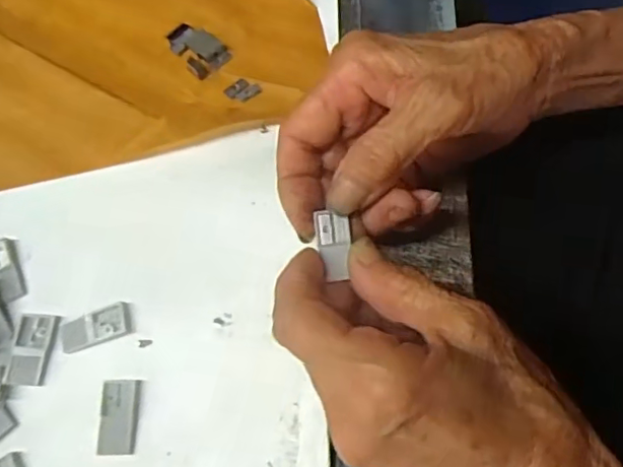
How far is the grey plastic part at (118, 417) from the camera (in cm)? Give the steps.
Edges: (122, 379), (115, 455)
Physical span ≈ 3.0 cm
Apparent span = √((122 − 115)² + (455 − 379)²) = 76 px
Focal length ≈ 580 px
Distance = focal length × physical span ÷ apparent span = 580 × 3.0 ÷ 76 = 22.9 cm
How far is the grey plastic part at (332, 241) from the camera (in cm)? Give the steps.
Edges: (328, 210), (333, 282)
Physical span ≈ 2.8 cm
Apparent span = √((333 − 328)² + (282 − 210)²) = 72 px
Distance = focal length × physical span ÷ apparent span = 580 × 2.8 ÷ 72 = 22.6 cm
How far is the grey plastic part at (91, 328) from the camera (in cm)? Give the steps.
Edges: (60, 339), (131, 315)
Physical span ≈ 3.1 cm
Apparent span = √((131 − 60)² + (339 − 315)²) = 75 px
Distance = focal length × physical span ÷ apparent span = 580 × 3.1 ÷ 75 = 24.0 cm
